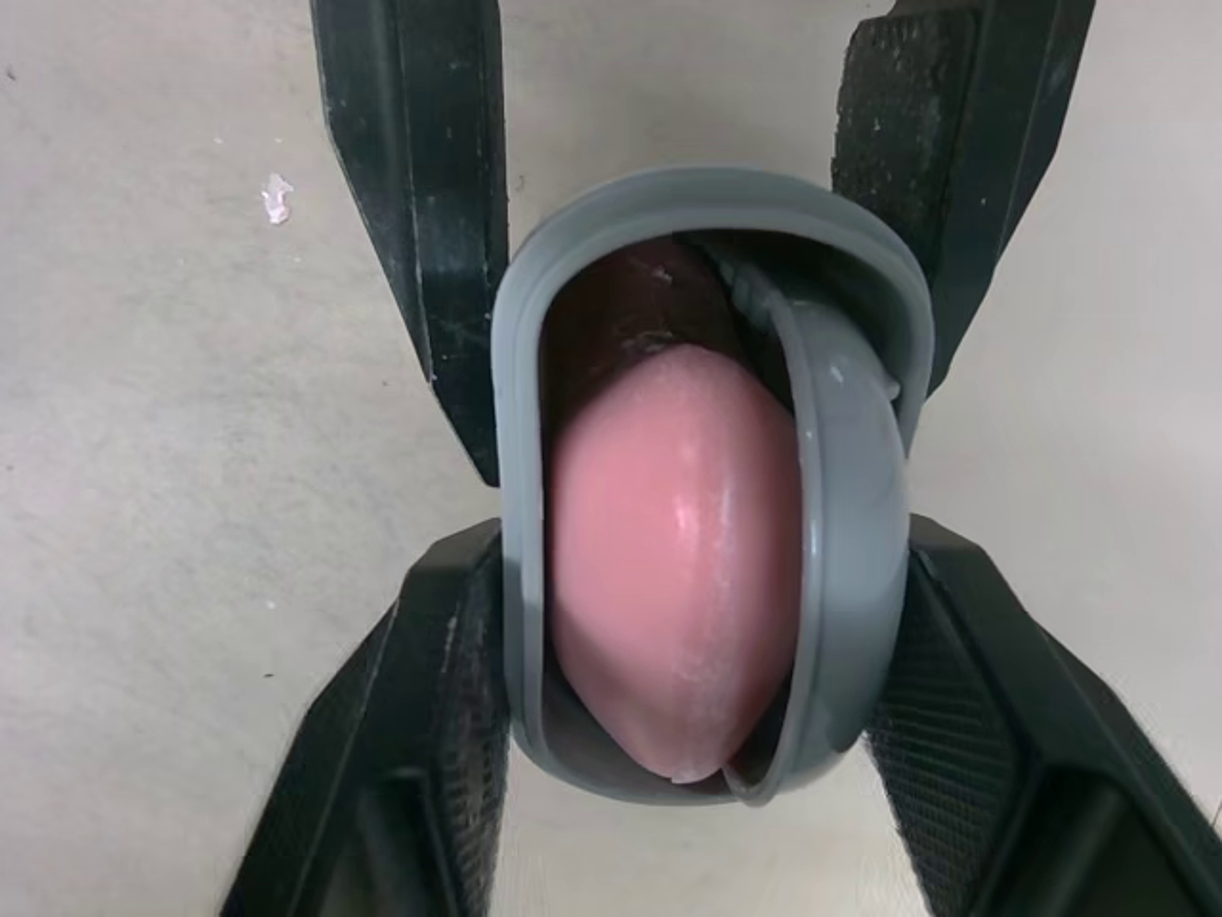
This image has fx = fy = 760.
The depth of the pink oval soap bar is 6.3 cm.
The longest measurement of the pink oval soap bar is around 4.1 cm.
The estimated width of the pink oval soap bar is 2.3 cm.
